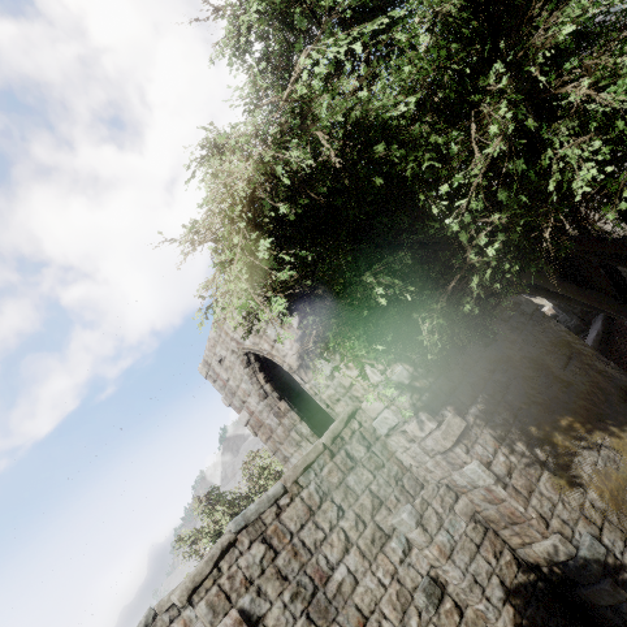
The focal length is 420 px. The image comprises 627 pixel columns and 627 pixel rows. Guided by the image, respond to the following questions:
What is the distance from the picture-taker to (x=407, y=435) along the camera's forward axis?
882cm

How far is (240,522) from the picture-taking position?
718 centimetres

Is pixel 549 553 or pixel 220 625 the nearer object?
pixel 220 625

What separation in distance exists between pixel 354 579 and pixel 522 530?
319cm

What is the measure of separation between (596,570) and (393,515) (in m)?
3.25

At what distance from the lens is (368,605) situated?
717cm

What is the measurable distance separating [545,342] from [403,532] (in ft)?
20.3

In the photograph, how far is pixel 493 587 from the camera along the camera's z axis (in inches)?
306

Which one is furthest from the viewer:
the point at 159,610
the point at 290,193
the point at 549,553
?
the point at 159,610

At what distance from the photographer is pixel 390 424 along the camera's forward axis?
8.91m

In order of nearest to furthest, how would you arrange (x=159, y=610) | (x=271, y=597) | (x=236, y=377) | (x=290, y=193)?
(x=290, y=193)
(x=271, y=597)
(x=159, y=610)
(x=236, y=377)

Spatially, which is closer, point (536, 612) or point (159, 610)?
point (536, 612)

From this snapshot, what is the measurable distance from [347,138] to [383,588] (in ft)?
23.7

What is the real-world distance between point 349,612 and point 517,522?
3414mm

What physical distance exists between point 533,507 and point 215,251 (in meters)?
7.31

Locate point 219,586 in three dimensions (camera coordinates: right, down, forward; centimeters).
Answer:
(-150, 425, 653)

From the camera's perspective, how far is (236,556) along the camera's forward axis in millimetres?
6867

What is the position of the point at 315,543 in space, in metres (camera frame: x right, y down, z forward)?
(0.00, 4.00, 7.45)

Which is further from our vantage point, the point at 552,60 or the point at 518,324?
the point at 518,324

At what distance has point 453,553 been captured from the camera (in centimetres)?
787

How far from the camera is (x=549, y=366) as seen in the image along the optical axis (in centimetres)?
1065

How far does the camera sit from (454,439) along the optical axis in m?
8.21

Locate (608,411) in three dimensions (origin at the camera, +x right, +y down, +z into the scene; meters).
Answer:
(6.67, 2.23, 10.31)
